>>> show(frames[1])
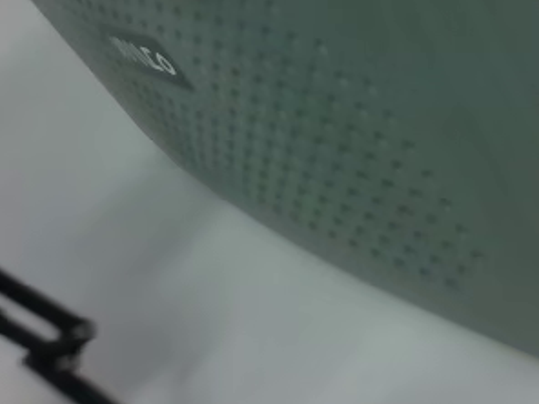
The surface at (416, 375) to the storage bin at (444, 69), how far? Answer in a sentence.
The surface at (416, 375) and the storage bin at (444, 69) sit about 153 mm from each other.
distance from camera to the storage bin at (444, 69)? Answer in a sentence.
The depth of the storage bin at (444, 69) is 219 mm.
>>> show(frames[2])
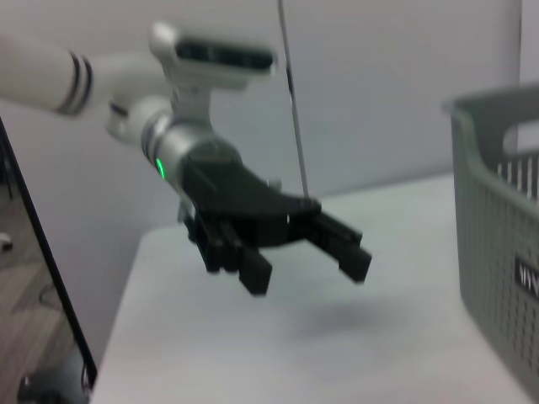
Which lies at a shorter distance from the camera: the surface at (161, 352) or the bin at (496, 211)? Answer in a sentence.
Comparing the surface at (161, 352) and the bin at (496, 211), the smaller distance from the camera belongs to the bin at (496, 211).
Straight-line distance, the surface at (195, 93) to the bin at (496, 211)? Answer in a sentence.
The actual distance between the surface at (195, 93) and the bin at (496, 211) is close to 254 mm.
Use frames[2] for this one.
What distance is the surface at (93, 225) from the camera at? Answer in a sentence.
The camera sees the surface at (93, 225) at a depth of 759 mm.
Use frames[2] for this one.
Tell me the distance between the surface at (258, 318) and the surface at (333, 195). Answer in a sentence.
The distance from the surface at (258, 318) to the surface at (333, 195) is 321 mm.
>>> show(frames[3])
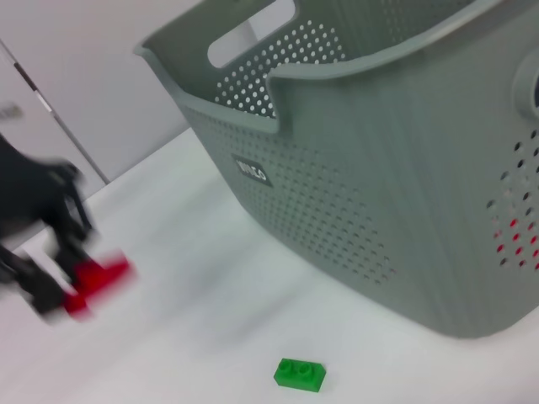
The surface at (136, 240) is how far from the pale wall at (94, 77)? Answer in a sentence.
A straight line from the pale wall at (94, 77) to the surface at (136, 240) would be 278 mm long.
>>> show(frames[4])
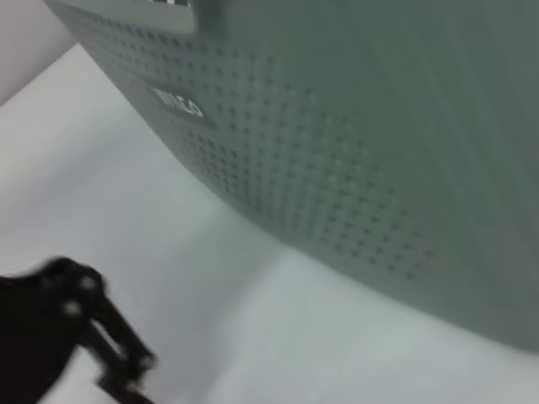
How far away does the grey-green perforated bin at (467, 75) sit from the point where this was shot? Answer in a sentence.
The picture puts the grey-green perforated bin at (467, 75) at a depth of 209 mm.
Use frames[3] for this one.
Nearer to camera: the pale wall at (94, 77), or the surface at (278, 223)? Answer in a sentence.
Depth-wise, of the pale wall at (94, 77) and the surface at (278, 223), the nearer is the surface at (278, 223).
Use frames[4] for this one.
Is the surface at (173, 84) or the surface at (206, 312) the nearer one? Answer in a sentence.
Of the surface at (173, 84) and the surface at (206, 312), the one in front from the camera's view is the surface at (173, 84).
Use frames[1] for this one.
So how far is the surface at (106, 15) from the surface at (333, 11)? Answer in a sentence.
Between the surface at (106, 15) and the surface at (333, 11), the distance is 141 mm.
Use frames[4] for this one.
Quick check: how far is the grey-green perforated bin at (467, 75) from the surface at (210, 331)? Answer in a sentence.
The Euclidean distance from the grey-green perforated bin at (467, 75) to the surface at (210, 331) measures 240 mm.
